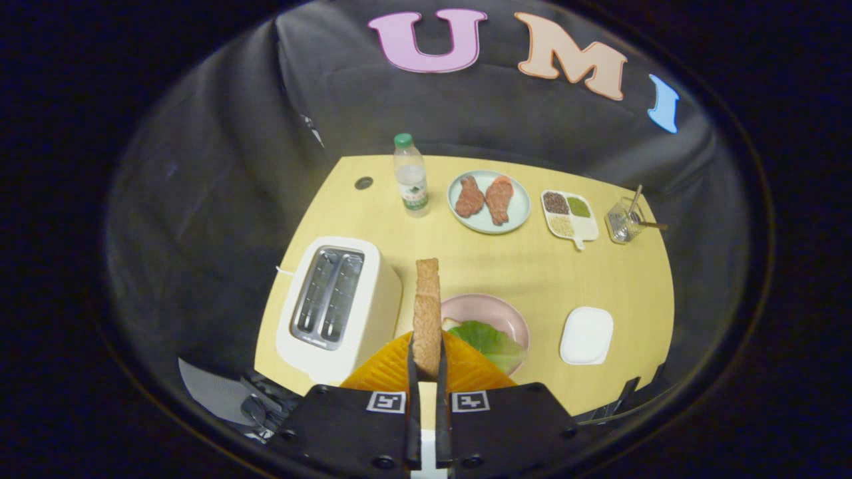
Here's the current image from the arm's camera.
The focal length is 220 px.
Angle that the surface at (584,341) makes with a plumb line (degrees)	87
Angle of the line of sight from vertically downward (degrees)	31
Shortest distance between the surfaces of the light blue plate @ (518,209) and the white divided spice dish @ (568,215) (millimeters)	44
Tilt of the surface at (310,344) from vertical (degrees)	75
